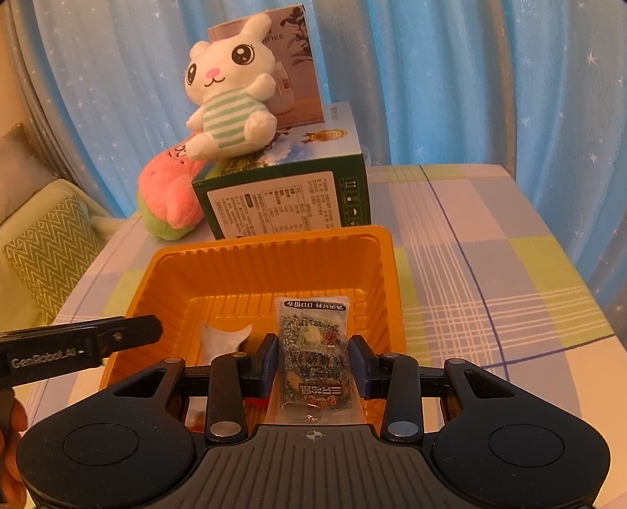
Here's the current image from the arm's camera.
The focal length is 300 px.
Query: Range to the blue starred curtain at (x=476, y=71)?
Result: 0.430 m
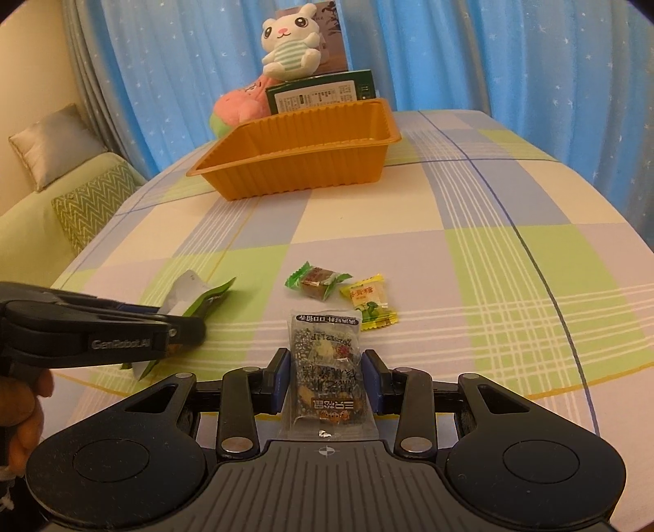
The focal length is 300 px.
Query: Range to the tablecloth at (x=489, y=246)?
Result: 0.240 m
